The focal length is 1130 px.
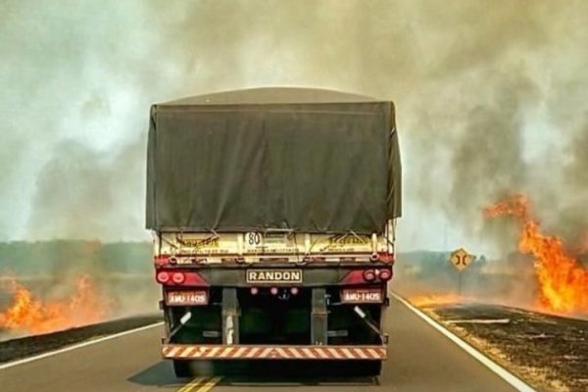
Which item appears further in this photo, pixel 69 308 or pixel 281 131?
pixel 69 308

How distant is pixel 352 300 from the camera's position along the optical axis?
50.9ft

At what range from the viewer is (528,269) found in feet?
192

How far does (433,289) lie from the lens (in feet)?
241

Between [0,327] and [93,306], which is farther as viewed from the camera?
[93,306]

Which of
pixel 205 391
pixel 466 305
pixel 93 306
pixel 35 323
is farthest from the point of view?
pixel 93 306

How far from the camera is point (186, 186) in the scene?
16.0m

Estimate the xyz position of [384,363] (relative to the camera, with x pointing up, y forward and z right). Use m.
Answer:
(-2.75, 18.66, 1.49)

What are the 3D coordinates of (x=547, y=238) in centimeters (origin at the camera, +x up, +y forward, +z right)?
(-184, 4900, 1096)

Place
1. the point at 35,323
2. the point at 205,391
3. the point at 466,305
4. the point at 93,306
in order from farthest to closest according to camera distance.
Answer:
the point at 93,306 > the point at 35,323 > the point at 466,305 > the point at 205,391

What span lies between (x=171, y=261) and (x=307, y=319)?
219cm

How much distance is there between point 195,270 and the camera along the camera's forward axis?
1550 cm

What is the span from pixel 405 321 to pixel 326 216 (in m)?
16.1

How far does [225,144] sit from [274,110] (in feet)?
2.78

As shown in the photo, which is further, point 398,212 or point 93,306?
point 93,306

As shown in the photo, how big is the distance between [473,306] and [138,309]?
78.3ft

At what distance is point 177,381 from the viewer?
1614cm

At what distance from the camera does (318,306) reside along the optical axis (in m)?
15.6

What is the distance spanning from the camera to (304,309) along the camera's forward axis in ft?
53.1

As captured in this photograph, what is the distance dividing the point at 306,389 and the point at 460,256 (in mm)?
33606

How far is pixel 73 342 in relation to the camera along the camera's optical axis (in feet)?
77.7

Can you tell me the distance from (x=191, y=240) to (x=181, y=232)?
175 millimetres

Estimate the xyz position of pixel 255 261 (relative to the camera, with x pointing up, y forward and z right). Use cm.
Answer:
(-89, 1552, -53)
